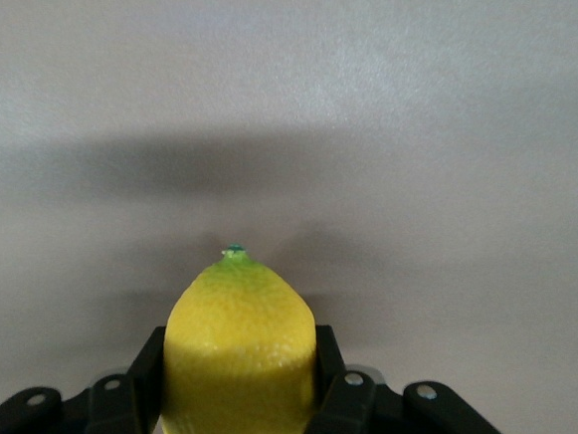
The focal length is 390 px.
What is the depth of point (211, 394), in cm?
11.8
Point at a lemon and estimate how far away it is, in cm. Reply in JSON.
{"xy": [239, 353], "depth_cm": 12.0}
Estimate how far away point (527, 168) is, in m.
0.174
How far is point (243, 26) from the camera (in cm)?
16.6
